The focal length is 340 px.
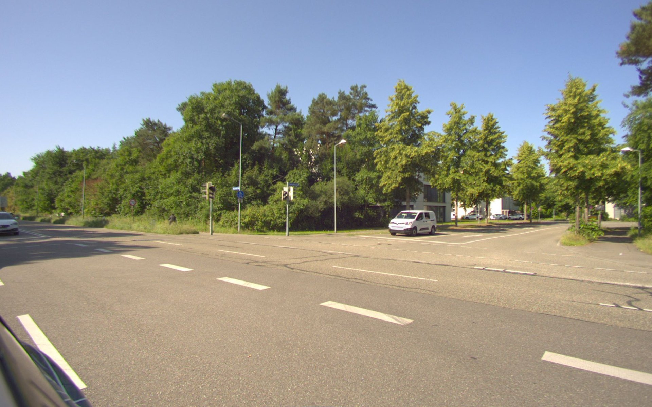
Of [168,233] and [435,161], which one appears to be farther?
[435,161]

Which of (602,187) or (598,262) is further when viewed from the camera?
(602,187)

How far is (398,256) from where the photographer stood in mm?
12173

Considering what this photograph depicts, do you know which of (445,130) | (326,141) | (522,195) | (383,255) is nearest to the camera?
(383,255)

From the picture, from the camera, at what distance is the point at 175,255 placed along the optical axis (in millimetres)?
11252

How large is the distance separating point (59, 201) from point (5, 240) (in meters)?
53.1

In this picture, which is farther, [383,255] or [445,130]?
[445,130]

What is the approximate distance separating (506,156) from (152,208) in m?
47.4

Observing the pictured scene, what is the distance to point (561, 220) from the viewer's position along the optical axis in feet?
225

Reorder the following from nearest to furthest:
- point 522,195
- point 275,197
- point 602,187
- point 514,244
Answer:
point 514,244, point 602,187, point 275,197, point 522,195

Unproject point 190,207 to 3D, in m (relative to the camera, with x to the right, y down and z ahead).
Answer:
(-13.05, 0.51, 33.91)

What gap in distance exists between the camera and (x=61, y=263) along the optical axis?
973 cm

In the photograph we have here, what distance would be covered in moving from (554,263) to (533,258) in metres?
1.39

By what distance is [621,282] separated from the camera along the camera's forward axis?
762 centimetres

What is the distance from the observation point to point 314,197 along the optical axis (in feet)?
102

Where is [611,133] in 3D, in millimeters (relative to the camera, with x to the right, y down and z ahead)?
(25592, -5900, 29822)

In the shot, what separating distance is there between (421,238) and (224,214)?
672 inches

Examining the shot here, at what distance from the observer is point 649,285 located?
7.33m

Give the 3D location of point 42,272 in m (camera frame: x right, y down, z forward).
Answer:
(-6.74, 1.66, 8.22)

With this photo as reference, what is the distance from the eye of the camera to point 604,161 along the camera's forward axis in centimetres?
2100

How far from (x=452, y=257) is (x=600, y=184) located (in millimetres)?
15750

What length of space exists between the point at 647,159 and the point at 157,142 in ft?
188

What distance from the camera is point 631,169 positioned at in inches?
804
